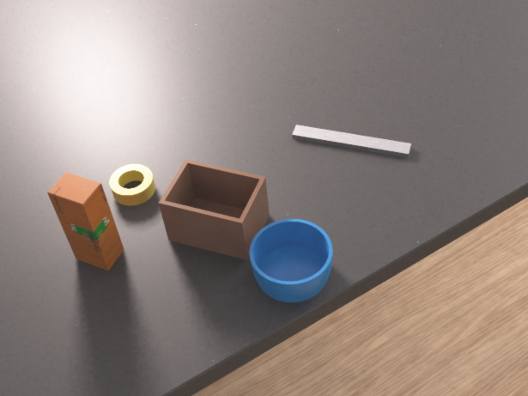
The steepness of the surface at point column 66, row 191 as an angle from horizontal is 0 deg.
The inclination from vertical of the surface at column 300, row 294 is 8 deg.
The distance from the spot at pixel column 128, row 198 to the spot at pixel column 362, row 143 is 11.9 inches.
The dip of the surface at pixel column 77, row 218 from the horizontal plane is 90 deg.
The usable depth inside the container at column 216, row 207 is 2.4 inches.
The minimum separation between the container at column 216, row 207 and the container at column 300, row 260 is 0.4 inches.
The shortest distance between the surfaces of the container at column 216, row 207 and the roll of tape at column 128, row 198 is 2.0 inches.
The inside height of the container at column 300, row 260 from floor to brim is 1.5 inches.
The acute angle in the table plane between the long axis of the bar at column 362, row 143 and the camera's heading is 68 deg.
